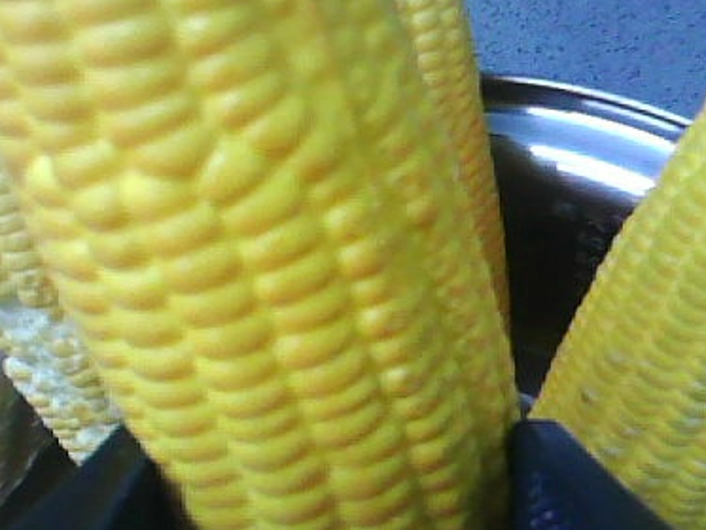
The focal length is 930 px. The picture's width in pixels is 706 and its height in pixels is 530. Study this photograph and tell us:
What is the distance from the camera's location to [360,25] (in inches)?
3.63

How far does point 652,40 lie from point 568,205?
0.238m

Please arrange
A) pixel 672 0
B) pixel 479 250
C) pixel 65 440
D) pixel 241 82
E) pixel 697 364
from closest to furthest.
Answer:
pixel 241 82, pixel 479 250, pixel 697 364, pixel 65 440, pixel 672 0

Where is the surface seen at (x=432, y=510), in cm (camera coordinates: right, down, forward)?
(0.9, 2.8, 10.8)

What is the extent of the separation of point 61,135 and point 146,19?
1.4 cm

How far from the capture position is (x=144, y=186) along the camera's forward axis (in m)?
0.088

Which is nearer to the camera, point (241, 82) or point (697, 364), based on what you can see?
point (241, 82)

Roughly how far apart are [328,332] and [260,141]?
0.83 inches

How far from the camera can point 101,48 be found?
83 mm

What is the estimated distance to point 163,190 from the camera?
0.089 m

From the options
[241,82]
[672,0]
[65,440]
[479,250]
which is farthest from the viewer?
[672,0]

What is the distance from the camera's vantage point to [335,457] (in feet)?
0.331

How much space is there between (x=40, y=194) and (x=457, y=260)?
4.5 centimetres

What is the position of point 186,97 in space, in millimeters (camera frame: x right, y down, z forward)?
(-15, -15, 85)

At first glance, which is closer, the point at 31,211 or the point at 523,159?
the point at 31,211

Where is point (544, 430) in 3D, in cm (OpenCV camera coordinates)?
(2.2, 1.9, 10.9)

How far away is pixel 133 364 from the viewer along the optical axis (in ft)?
0.324

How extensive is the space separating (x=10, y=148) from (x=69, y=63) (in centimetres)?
1.1

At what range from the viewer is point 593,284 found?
196 millimetres

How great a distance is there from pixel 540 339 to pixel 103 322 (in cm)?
17.7

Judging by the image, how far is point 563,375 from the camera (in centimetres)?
19.7

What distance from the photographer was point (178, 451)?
0.334 feet
